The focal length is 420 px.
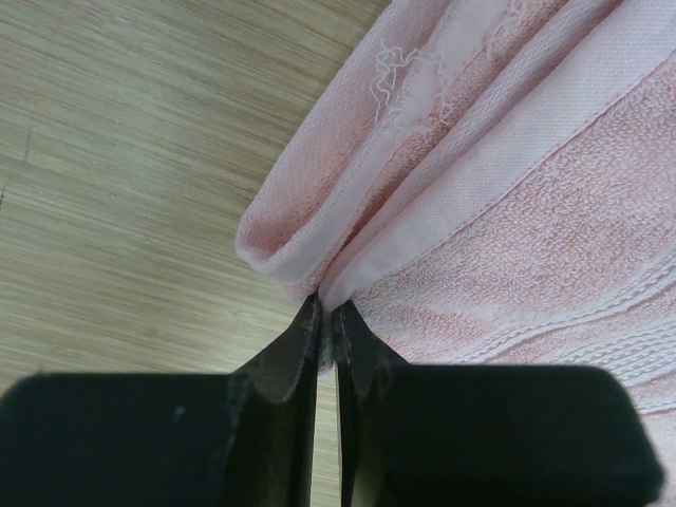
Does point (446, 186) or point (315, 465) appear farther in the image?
point (315, 465)

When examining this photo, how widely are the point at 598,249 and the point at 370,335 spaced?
8.6 cm

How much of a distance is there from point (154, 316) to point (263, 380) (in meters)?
0.101

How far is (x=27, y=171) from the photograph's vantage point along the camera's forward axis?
127mm

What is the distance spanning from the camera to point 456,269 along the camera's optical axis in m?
0.139

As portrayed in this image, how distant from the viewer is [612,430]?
0.106ft

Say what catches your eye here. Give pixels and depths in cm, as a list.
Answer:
- hem [352,267]: 13.5 cm

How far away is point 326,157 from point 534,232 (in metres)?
0.071

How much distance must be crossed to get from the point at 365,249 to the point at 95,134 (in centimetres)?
8.9

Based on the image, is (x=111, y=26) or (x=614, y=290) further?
(x=614, y=290)

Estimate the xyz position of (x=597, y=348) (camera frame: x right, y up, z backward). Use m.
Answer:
(0.097, -0.035, -0.154)

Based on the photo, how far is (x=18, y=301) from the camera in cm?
15.3

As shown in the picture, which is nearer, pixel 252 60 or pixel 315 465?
pixel 252 60

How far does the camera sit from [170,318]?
0.525 feet

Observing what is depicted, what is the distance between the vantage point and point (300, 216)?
0.133m

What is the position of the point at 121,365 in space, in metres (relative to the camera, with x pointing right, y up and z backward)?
(-0.091, -0.046, -0.172)

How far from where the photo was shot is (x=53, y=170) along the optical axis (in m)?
0.127

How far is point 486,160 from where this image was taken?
0.123 metres
